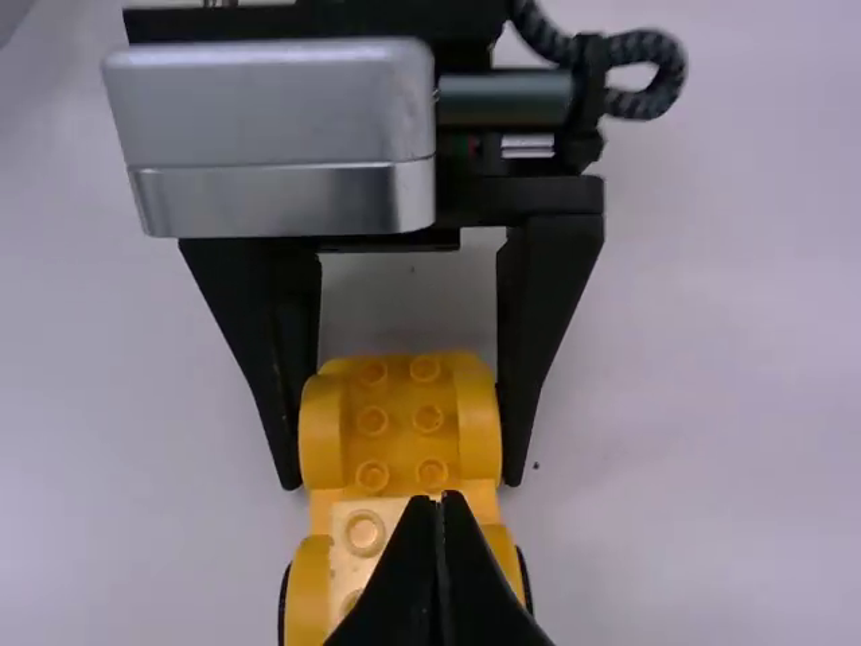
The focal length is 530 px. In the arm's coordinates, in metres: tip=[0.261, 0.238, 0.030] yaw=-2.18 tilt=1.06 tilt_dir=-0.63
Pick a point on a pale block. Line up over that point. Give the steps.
Pale block: pixel (362, 524)
Where the gripper would land: (428, 587)
Error right in the picture ~ -0.017 m
Error up in the picture ~ 0.011 m
Picture right, in the arm's axes = (cos(yaw), sin(yaw)) = (cos(-2.18), sin(-2.18)) = (-0.572, -0.820)
Picture up, in the arm's axes = (-sin(yaw), cos(yaw)) = (0.820, -0.572)
Move = error right * picture right + error up * picture up = -0.017 * (-0.572, -0.820) + 0.011 * (0.820, -0.572) = (0.019, 0.008) m
Goal = tip + move = (0.261, 0.238) + (0.019, 0.008) = (0.280, 0.246) m
Length of the move = sqrt(0.019**2 + 0.008**2) = 0.021 m
Already lined up (within 0.02 m)? 0.021 >= 0.02, so no
